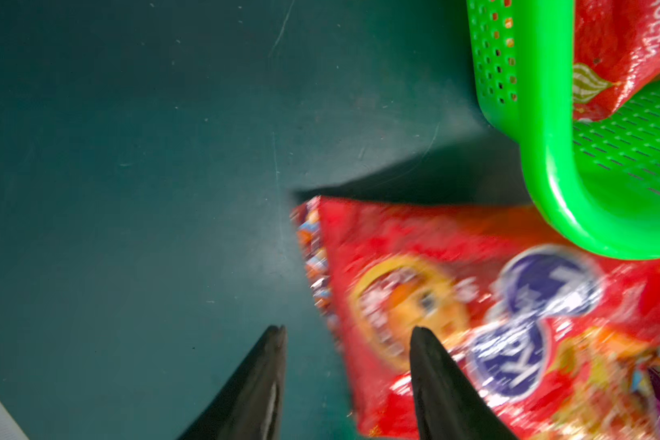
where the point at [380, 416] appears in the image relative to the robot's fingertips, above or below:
below
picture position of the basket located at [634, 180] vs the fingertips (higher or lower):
higher
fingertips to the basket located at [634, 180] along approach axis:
53 millimeters
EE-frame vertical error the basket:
up 36 millimeters
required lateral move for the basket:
right
